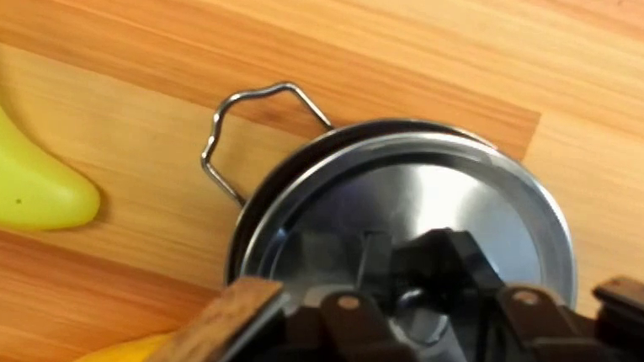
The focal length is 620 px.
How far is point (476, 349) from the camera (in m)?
0.126
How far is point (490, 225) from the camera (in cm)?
17.7
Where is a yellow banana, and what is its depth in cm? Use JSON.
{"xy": [1, 176], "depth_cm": 18.1}
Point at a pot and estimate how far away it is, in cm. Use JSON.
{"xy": [397, 176], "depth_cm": 17.1}
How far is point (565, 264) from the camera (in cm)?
18.1
